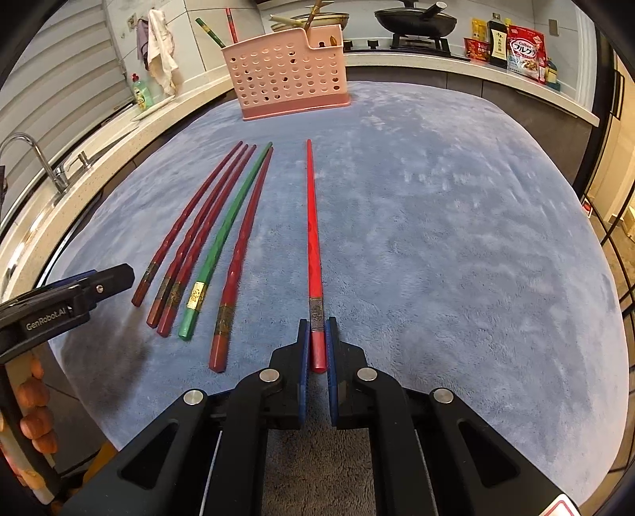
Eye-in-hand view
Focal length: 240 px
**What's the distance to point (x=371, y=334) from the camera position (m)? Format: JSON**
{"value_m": 0.120}

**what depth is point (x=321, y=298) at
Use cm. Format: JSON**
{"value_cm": 13.4}

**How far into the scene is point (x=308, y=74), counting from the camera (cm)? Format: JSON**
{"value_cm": 28.6}

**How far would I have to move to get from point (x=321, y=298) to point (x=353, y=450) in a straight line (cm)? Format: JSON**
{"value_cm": 8.1}

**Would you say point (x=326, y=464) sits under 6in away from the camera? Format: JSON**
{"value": true}

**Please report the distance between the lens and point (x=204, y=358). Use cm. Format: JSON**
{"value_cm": 12.3}

